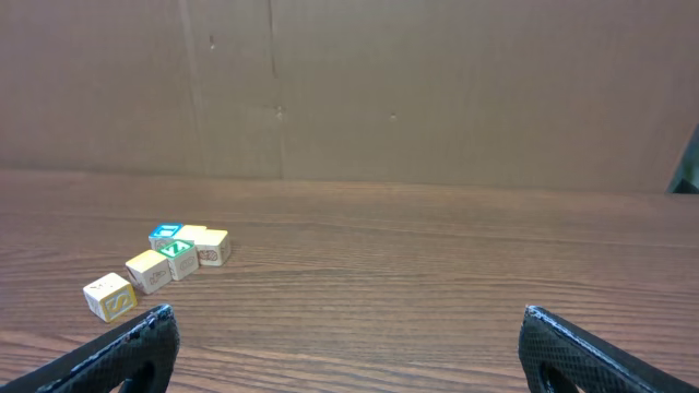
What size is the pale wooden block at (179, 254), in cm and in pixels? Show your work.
True size ≈ 4.1 cm
Edge pixels: (172, 241), (189, 273)
Size in the image = sqrt((189 - 172)^2 + (273 - 241)^2) = 36 px
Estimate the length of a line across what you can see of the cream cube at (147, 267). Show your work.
True size ≈ 4.2 cm
Edge pixels: (141, 253), (158, 289)
Size in the image = sqrt((158 - 141)^2 + (289 - 253)^2) = 40 px
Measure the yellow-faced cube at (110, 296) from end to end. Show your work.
True size ≈ 3.9 cm
Edge pixels: (101, 279), (120, 314)
Size in the image = sqrt((120 - 101)^2 + (314 - 279)^2) = 40 px
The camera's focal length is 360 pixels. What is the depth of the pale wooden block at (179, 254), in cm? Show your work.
Depth = focal length * true size / size in the image = 360 * 4.1 / 36 = 41.0 cm
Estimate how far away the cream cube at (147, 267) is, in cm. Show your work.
Depth = focal length * true size / size in the image = 360 * 4.2 / 40 = 37.8 cm
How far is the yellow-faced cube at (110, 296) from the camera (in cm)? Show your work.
Depth = focal length * true size / size in the image = 360 * 3.9 / 40 = 35.1 cm
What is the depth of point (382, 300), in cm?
36.3
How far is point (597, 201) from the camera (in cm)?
56.4
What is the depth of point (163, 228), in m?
0.432
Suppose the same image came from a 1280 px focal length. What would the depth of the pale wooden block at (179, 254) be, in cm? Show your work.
Depth = focal length * true size / size in the image = 1280 * 4.1 / 36 = 145.8 cm
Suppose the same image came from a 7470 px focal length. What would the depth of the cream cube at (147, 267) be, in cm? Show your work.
Depth = focal length * true size / size in the image = 7470 * 4.2 / 40 = 784.4 cm
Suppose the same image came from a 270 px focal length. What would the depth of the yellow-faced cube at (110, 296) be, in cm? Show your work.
Depth = focal length * true size / size in the image = 270 * 3.9 / 40 = 26.3 cm
